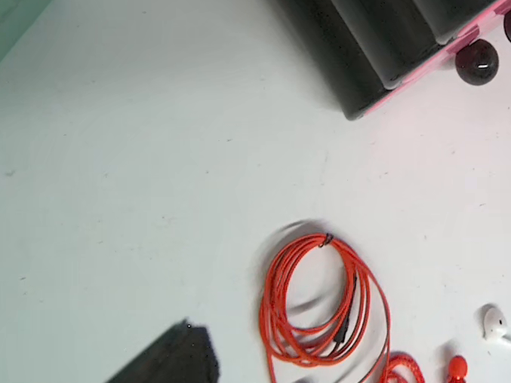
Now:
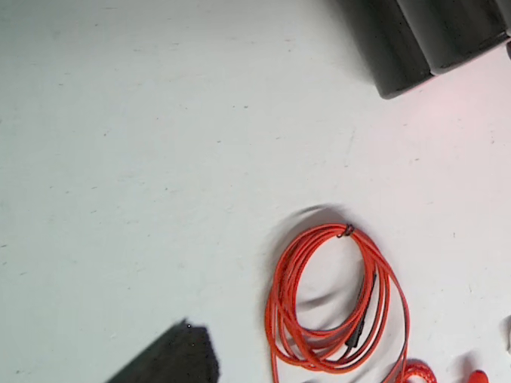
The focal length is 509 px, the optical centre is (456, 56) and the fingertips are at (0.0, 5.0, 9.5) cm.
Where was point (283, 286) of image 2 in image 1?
[273, 293]
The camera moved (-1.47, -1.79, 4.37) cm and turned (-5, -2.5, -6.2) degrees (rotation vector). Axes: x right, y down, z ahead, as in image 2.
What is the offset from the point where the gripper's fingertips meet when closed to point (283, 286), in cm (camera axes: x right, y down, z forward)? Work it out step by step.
In image 1: (273, 293)
Lens distortion: small
Corrected for the turn = (273, 293) rotated by (5, 2.5, 6.2) degrees = (282, 219)
Shift in y = 219 − 286 = -67 px
Pixels from centre = 219 − 56 = 163 px
Depth = (focal length × move down − pixels from centre × move ahead) / shift = (509 × (-1.79) − 163 × 4.37) / (-67) = (-911.11 − 712.31) / (-67) = -1623.42 / (-67) = 24.2 cm
Right of the camera ≈ -8.2 cm
Down from the camera ≈ 10.3 cm
Offset = (right, down, depth) − fingertips = (-8.2, 10.3, 24.2) − (0.0, 5.0, 9.5) = (-8.2, 5.3, 14.7) cm
Between the fingers? no
